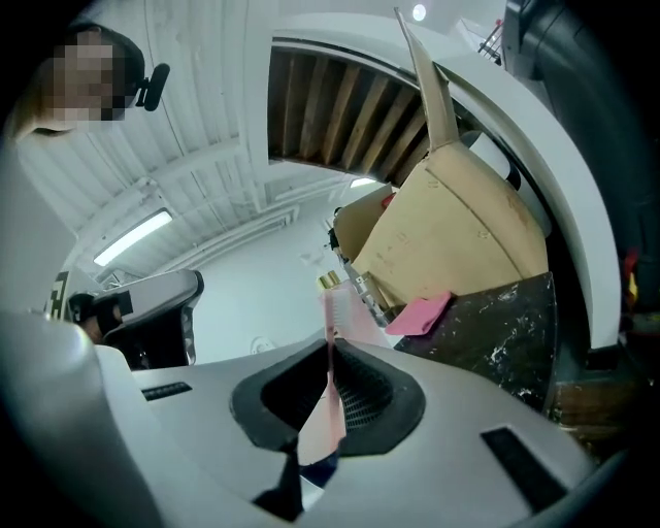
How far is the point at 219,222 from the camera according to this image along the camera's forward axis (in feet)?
7.260

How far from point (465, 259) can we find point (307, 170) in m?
2.412

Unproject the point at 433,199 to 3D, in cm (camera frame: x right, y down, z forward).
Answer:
(18.5, -11.1, 23.7)

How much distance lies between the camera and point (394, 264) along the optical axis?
16.76 inches

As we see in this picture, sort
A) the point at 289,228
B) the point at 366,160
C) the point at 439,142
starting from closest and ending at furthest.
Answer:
the point at 439,142 → the point at 366,160 → the point at 289,228

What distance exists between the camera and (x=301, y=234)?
117.37 inches

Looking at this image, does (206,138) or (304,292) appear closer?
(206,138)

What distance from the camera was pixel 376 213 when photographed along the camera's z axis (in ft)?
2.516

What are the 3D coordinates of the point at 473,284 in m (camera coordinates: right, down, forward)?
(0.304, 0.048, 0.259)

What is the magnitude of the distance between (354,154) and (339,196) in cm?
170.4

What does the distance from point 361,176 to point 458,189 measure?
6.994 ft

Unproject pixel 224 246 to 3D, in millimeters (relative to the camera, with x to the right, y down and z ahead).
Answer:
(-1795, -248, 2346)

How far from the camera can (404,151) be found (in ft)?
5.207

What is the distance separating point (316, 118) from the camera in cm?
128.7

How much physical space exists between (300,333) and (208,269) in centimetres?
191.8

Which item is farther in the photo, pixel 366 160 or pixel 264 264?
pixel 264 264

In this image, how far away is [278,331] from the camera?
89.11 inches

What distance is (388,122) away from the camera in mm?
1309

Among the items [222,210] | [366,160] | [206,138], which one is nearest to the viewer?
[206,138]

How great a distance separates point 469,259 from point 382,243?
0.220 metres

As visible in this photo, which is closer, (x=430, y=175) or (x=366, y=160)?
(x=430, y=175)

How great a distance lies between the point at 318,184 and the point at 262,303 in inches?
87.66

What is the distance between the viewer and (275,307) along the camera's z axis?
7.844 feet
